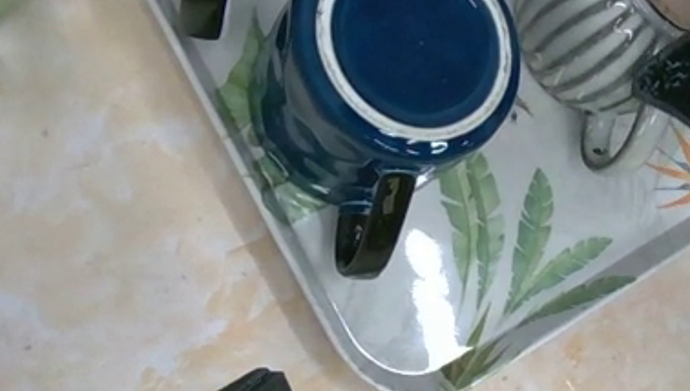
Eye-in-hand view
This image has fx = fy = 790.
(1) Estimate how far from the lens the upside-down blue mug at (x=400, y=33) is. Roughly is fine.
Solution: 0.28 m.
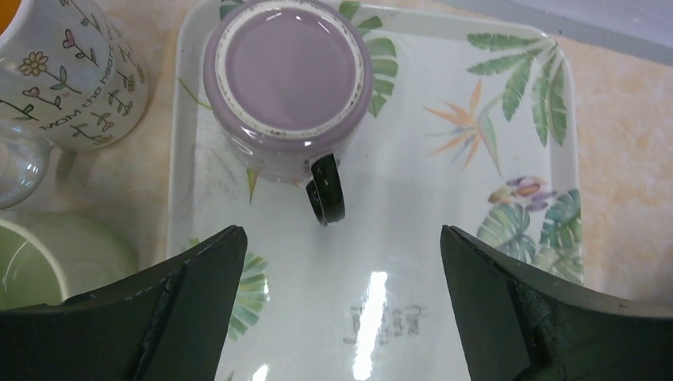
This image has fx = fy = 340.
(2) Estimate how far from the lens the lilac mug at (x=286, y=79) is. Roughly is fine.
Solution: 0.16 m.
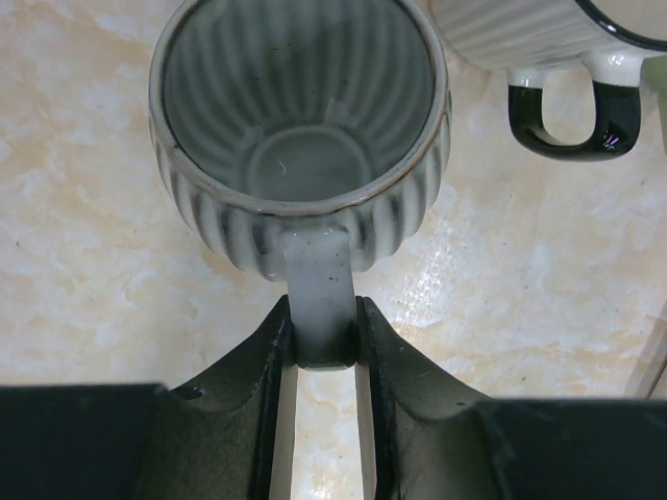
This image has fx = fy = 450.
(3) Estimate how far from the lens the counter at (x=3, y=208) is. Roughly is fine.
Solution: 0.20 m.
